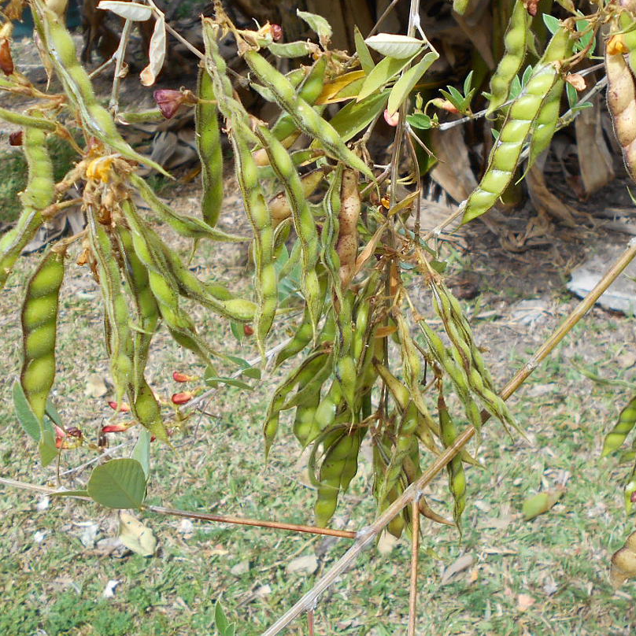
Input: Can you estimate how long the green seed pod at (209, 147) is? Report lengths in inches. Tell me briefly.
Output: It's about 2.8 in long.
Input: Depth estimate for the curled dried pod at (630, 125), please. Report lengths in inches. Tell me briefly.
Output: About 18.7 in.
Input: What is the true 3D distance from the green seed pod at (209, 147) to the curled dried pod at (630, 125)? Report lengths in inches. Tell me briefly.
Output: roughly 6.4 in
